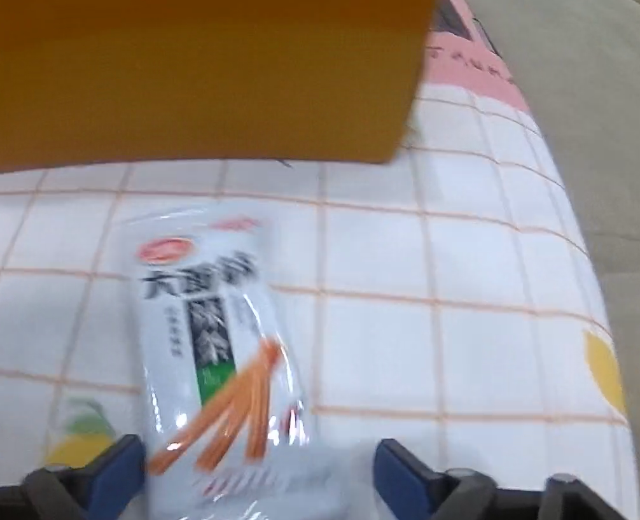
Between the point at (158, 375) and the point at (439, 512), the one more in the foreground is the point at (439, 512).
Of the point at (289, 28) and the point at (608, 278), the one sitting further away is the point at (608, 278).
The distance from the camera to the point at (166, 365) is 0.159 m.
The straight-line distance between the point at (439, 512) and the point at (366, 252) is 0.142 m.
